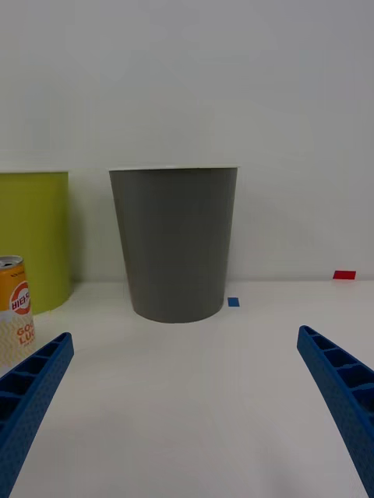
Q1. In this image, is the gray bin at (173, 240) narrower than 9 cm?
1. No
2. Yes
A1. 1

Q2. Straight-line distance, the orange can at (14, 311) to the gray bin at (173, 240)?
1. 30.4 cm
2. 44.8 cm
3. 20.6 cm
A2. 3

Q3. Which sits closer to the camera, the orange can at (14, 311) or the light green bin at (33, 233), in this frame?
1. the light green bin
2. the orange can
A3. 2

